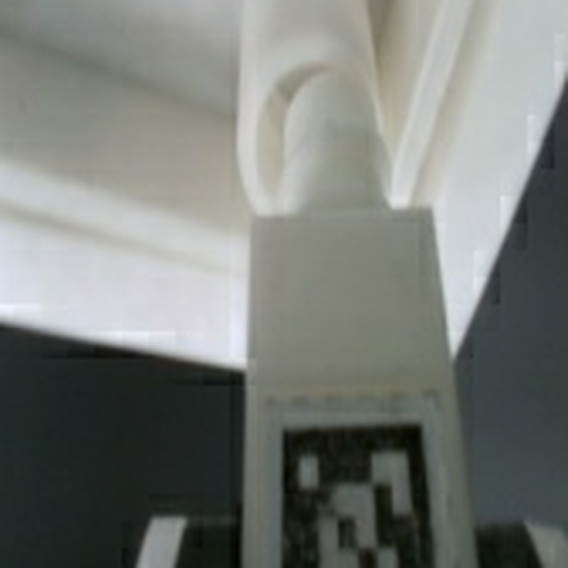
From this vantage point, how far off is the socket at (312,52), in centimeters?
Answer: I'd say 10.9 cm.
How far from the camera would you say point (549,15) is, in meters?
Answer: I'd estimate 0.105 m.
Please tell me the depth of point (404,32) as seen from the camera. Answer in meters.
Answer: About 0.124 m from the camera.
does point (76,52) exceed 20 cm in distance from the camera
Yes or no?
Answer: no
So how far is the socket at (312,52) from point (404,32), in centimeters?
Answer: Roughly 2.8 cm.
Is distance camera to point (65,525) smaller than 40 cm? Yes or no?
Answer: yes
